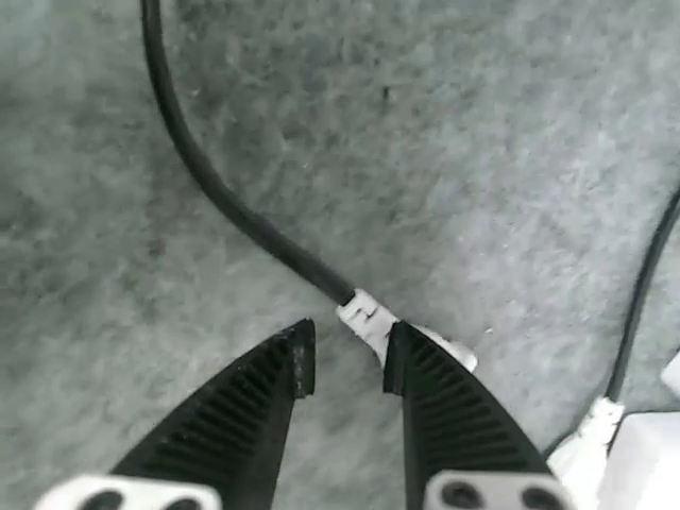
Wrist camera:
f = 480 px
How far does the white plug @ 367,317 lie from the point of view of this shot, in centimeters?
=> Its depth is about 12.6 centimeters.
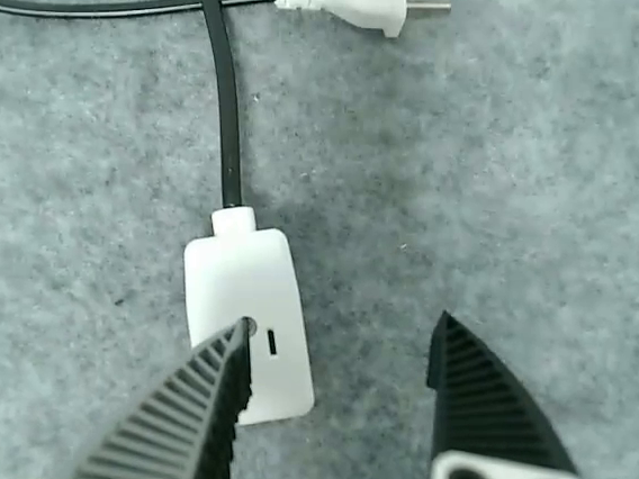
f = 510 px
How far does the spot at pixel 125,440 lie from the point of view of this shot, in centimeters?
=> Its depth is about 8.2 centimeters.
